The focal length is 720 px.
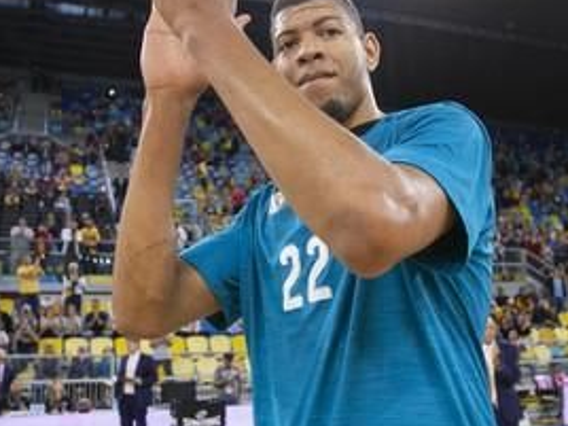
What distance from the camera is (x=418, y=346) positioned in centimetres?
110

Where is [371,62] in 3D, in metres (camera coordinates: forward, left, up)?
(1.50, -0.19, 0.31)

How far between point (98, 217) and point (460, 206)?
686 inches

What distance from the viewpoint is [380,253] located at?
32.4 inches

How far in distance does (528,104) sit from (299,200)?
30455 millimetres

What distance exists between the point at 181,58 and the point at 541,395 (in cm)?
1435

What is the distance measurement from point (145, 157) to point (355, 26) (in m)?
0.48

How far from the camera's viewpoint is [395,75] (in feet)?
84.9

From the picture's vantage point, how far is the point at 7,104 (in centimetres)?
2398

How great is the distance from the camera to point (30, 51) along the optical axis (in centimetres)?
2440

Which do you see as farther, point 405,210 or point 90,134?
point 90,134

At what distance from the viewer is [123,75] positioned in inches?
1033

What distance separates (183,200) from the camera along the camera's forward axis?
19.0m

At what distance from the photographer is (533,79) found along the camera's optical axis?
26801 millimetres

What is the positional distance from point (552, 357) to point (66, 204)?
11.8 m

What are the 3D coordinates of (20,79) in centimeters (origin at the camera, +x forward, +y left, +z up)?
(2531, 902, 457)

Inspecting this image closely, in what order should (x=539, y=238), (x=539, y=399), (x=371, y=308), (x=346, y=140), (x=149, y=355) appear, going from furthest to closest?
(x=539, y=238), (x=539, y=399), (x=149, y=355), (x=371, y=308), (x=346, y=140)

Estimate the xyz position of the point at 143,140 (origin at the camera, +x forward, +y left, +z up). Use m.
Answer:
(1.18, 0.23, 0.12)

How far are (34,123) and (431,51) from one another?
13.3 metres

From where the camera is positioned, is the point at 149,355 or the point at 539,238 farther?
the point at 539,238

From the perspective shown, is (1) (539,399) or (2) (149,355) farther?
(1) (539,399)

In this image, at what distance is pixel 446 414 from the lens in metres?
1.07

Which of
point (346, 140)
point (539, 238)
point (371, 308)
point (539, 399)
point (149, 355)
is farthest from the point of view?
point (539, 238)
